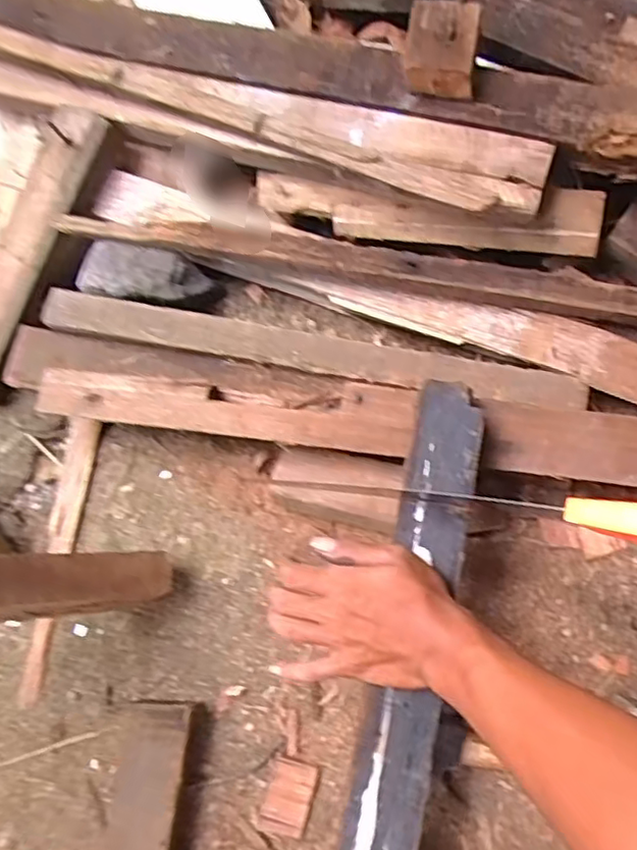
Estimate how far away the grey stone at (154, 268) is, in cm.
64.2
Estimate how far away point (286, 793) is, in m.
0.536
